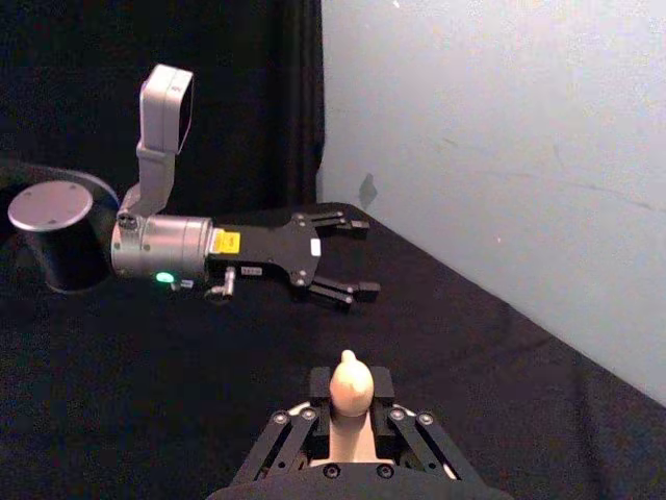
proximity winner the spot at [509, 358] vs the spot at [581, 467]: spot at [581, 467]
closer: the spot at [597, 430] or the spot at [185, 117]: spot at [185, 117]
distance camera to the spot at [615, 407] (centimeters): 38.3
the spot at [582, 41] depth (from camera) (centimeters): 41.0
